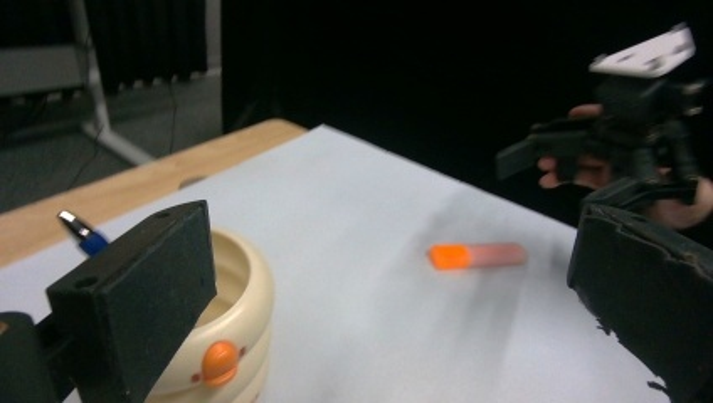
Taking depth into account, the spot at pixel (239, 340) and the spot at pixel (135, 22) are 232cm apart.
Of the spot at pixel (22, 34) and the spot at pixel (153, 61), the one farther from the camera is the spot at pixel (153, 61).
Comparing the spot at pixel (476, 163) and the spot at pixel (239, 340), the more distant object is the spot at pixel (476, 163).
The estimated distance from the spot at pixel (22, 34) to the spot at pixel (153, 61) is 68cm.
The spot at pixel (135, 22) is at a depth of 193cm.
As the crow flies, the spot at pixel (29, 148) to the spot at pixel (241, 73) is 89cm.
